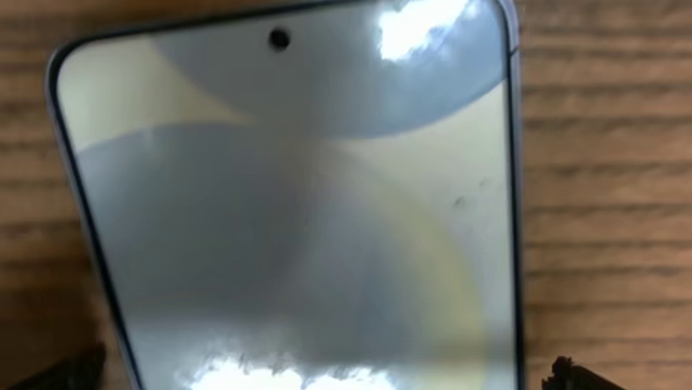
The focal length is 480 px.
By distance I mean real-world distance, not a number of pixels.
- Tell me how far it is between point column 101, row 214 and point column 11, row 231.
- 20 mm
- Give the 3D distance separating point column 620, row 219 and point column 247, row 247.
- 76 mm
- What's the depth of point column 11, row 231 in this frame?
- 84 mm
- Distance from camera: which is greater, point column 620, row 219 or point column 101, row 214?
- point column 620, row 219
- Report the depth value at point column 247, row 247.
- 83 mm
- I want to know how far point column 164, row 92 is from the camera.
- 76 mm
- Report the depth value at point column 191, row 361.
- 88 mm
